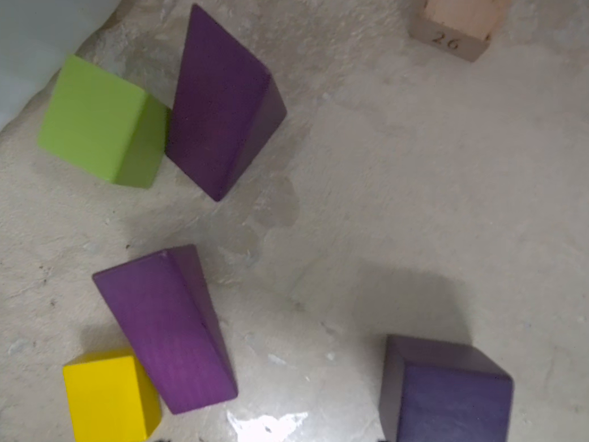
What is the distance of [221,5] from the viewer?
14.7cm

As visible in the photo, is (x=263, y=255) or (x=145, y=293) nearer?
(x=145, y=293)

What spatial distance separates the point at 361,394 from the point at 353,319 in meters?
0.027

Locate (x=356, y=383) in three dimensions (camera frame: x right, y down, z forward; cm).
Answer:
(2.3, 5.8, 14.3)

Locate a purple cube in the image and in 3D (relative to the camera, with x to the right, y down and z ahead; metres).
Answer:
(446, 407), at (0.044, 0.051, 0.111)

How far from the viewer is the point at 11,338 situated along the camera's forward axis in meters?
0.153

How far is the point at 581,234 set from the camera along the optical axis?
0.138 meters

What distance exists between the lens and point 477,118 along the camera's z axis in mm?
140

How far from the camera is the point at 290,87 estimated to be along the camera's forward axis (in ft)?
0.474

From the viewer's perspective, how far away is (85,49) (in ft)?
0.495

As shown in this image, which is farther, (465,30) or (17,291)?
(17,291)

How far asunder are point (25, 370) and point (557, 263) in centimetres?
21.1

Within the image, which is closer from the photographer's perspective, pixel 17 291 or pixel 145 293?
pixel 145 293

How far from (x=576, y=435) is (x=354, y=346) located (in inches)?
3.25

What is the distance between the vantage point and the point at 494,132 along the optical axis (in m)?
0.140

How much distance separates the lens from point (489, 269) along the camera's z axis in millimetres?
140

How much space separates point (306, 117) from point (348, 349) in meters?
0.083

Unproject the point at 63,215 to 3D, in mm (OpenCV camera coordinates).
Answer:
(-95, -2, 151)
